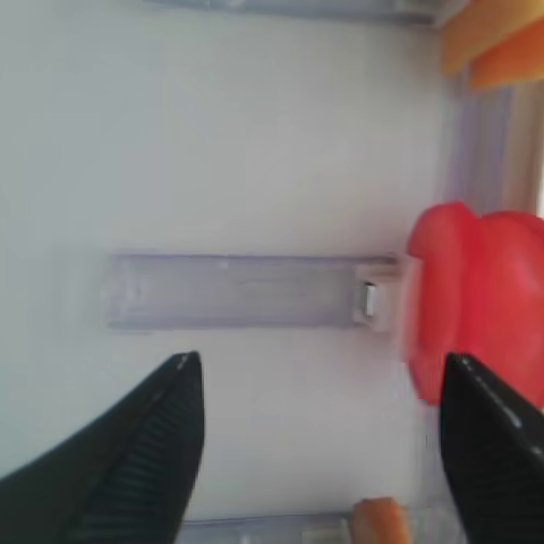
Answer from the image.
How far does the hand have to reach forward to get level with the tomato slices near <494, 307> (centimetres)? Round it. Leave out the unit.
8
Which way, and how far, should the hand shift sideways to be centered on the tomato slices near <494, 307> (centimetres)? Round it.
6 right
